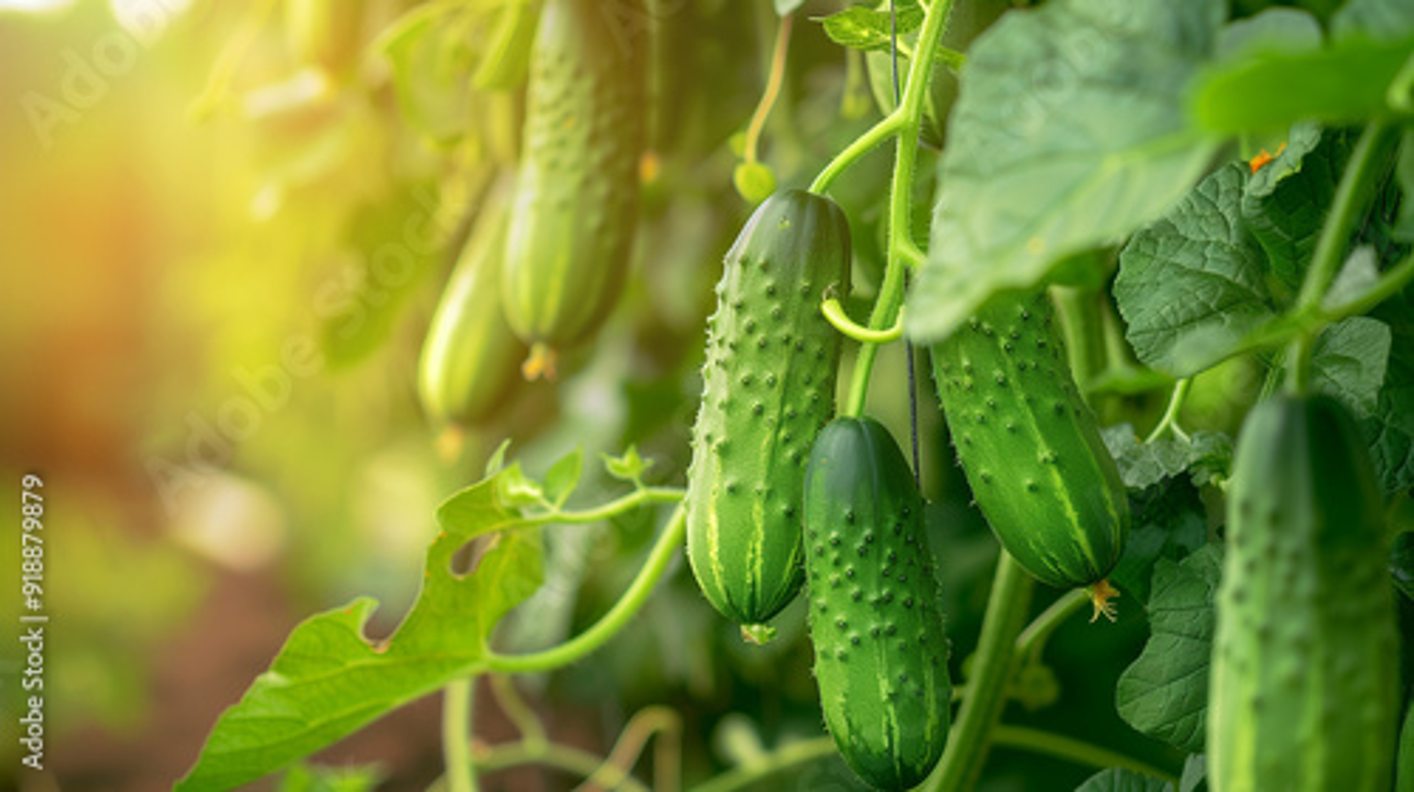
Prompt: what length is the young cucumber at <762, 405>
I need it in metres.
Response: 0.115 m

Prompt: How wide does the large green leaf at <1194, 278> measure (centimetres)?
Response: 5.8 cm

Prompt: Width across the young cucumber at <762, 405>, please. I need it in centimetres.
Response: 3.4 cm

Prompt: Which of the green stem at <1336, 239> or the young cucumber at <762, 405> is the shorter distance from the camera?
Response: the green stem

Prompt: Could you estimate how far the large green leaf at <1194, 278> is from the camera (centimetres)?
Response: 56.7 cm

